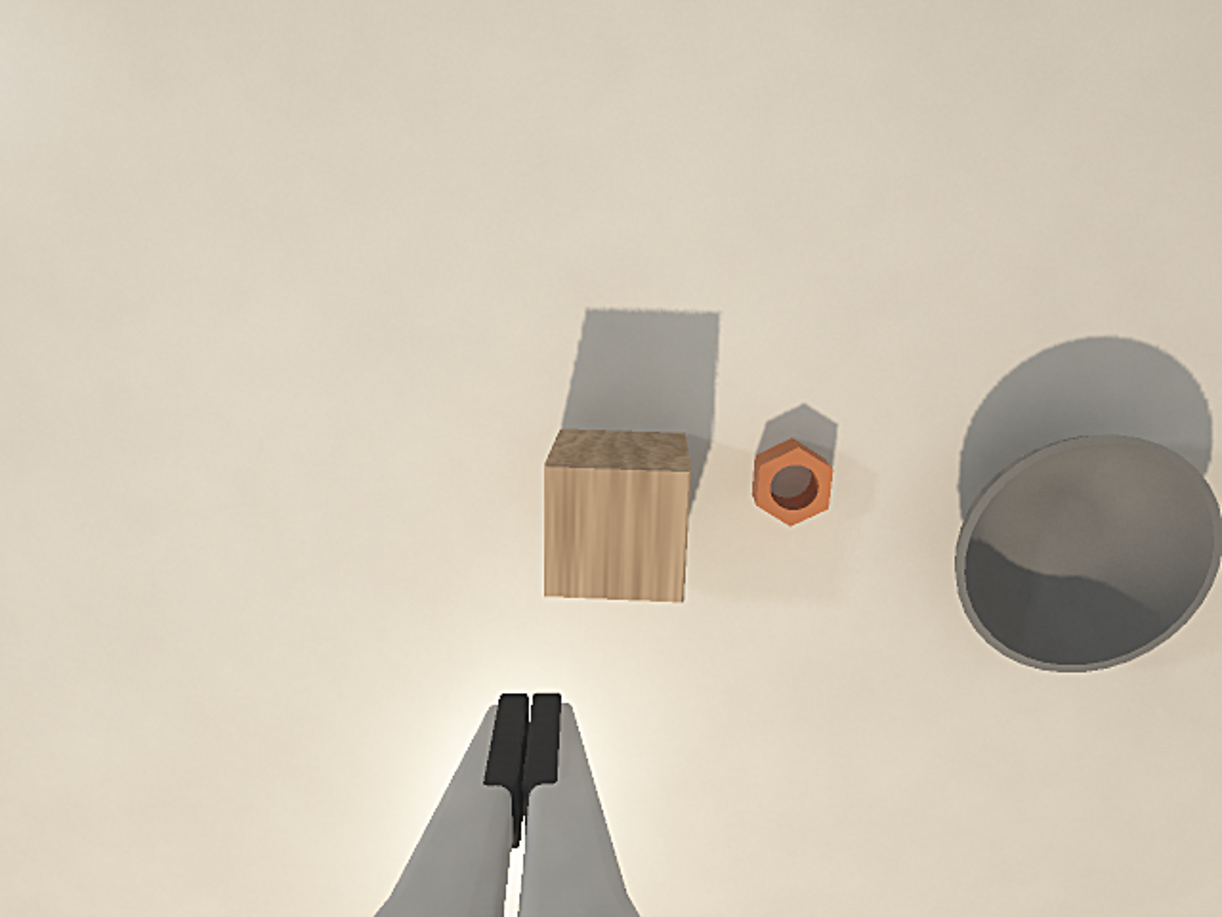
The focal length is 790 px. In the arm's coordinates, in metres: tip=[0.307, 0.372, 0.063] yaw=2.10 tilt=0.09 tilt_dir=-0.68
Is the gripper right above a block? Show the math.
Block: pixel (617, 514)
Going straight down, the gripper lands at: (585, 498)
Error right in the picture ≈ 0.009 m
Error up in the picture ≈ -0.006 m
Picture right, in the arm's axes = (cos(yaw), sin(yaw)) = (cos(2.10), sin(2.10)) = (-0.505, 0.863)
Picture up, in the arm's axes = (-sin(yaw), cos(yaw)) = (-0.863, -0.505)
Move = error right * picture right + error up * picture up = 0.009 * (-0.505, 0.863) + (-0.006) * (-0.863, -0.505) = (0.001, 0.011) m
Target = tip + move = (0.307, 0.372) + (0.001, 0.011) = (0.308, 0.383) m
Length of the move = sqrt(0.001^2 + 0.011^2) = 0.011 m
Lined up (within 0.02 m)? 0.011 < 0.02, so yes
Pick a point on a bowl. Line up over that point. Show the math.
Bowl: pixel (1089, 553)
Going straight down, the gripper lands at: (585, 498)
Error right in the picture ≈ 0.181 m
Error up in the picture ≈ -0.034 m
Picture right, in the arm's axes = (cos(yaw), sin(yaw)) = (cos(2.10), sin(2.10)) = (-0.505, 0.863)
Picture up, in the arm's axes = (-sin(yaw), cos(yaw)) = (-0.863, -0.505)
Move = error right * picture right + error up * picture up = 0.181 * (-0.505, 0.863) + (-0.034) * (-0.863, -0.505) = (-0.062, 0.173) m
Target = tip + move = (0.307, 0.372) + (-0.062, 0.173) = (0.245, 0.545) m
Length of the move = sqrt((-0.062)^2 + 0.173^2) = 0.184 m
Lined up to begin with (within 0.02 m)? 0.184 >= 0.02, so no
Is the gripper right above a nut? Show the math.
Nut: pixel (800, 501)
Going straight down, the gripper lands at: (585, 498)
Error right in the picture ≈ 0.075 m
Error up in the picture ≈ -0.014 m
Picture right, in the arm's axes = (cos(yaw), sin(yaw)) = (cos(2.10), sin(2.10)) = (-0.505, 0.863)
Picture up, in the arm's axes = (-sin(yaw), cos(yaw)) = (-0.863, -0.505)
Move = error right * picture right + error up * picture up = 0.075 * (-0.505, 0.863) + (-0.014) * (-0.863, -0.505) = (-0.026, 0.072) m
Target = tip + move = (0.307, 0.372) + (-0.026, 0.072) = (0.281, 0.444) m
Length of the move = sqrt((-0.026)^2 + 0.072^2) = 0.077 m
Lined up (within 0.02 m)? 0.077 >= 0.02, so no
